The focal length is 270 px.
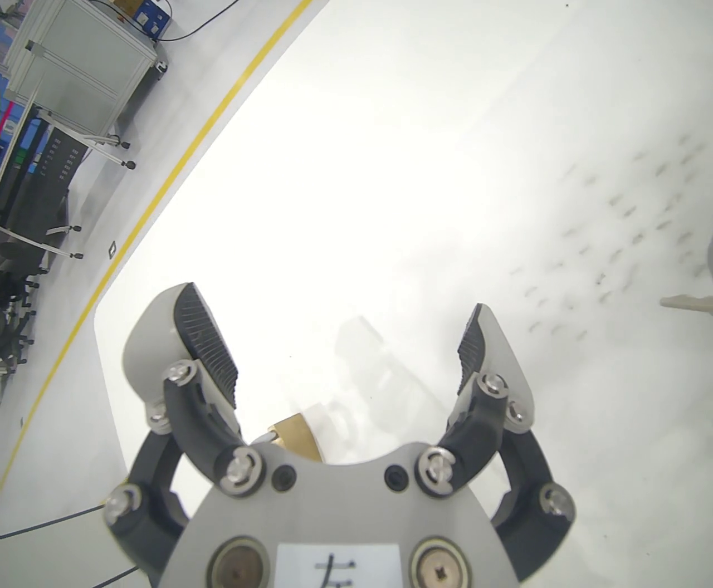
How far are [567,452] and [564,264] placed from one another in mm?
108

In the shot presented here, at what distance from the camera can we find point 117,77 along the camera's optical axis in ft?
6.50

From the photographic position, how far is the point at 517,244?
0.541ft

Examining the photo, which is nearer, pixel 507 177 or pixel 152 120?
pixel 507 177

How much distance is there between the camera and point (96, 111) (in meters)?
2.08

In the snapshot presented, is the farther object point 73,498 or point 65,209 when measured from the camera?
point 65,209

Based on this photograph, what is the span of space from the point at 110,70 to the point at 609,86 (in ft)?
10.50

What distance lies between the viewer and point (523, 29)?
0.580 ft

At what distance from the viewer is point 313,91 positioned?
0.856 feet

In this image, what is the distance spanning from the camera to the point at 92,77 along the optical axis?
188.8 centimetres

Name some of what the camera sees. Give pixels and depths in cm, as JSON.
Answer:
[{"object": "lock", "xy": [292, 436], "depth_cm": 19.5}]

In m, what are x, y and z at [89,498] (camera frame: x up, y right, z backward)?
(-1.564, -1.964, -1.820)

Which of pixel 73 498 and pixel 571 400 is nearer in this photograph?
pixel 571 400

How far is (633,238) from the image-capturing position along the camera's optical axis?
138mm

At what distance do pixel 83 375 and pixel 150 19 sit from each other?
10.725 feet

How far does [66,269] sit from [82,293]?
24.93 inches

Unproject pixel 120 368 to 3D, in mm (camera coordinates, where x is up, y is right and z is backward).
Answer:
(-104, -316, -355)

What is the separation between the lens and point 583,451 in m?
0.14
